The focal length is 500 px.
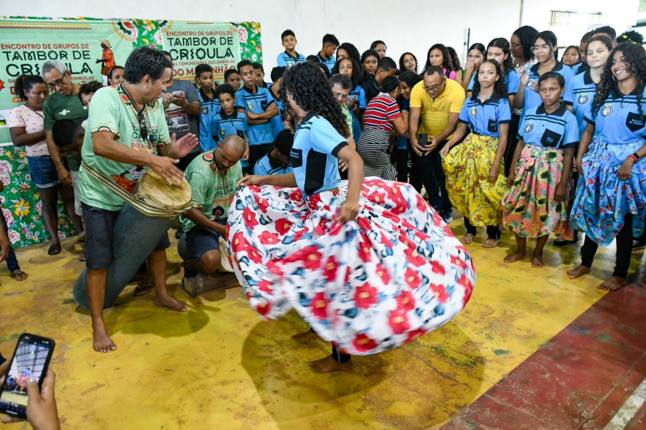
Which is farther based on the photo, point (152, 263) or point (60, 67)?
point (60, 67)

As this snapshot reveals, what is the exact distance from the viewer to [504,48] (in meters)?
4.74

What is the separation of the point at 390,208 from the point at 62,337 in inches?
91.3

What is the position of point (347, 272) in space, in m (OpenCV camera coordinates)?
(0.12, 0.27, 2.31)

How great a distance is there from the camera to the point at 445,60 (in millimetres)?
5949

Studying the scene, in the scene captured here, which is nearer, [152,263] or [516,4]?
[152,263]

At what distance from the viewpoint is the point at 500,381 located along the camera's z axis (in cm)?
270

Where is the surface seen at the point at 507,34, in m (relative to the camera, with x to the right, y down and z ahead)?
(4.16, -4.06, 11.24)

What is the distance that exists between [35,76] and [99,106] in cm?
243

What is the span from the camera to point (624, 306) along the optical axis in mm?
3461

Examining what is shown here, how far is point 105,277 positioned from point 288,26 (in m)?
5.26

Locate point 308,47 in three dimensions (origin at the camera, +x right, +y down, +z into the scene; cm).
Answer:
(-22, -256, 761)

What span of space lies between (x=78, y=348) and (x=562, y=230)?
371 cm

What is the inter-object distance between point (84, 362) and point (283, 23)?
223 inches

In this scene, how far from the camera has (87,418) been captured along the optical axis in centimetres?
252

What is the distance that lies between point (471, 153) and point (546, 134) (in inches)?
26.2

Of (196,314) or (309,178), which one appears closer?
(309,178)

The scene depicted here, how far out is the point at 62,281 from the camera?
13.6 ft

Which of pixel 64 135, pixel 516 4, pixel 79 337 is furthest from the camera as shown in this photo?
pixel 516 4

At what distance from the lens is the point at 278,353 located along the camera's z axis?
9.94ft

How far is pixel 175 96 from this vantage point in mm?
4910

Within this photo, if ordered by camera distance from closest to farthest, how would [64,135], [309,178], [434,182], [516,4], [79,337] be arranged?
[309,178] → [79,337] → [64,135] → [434,182] → [516,4]

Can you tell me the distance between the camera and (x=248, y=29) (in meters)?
6.20
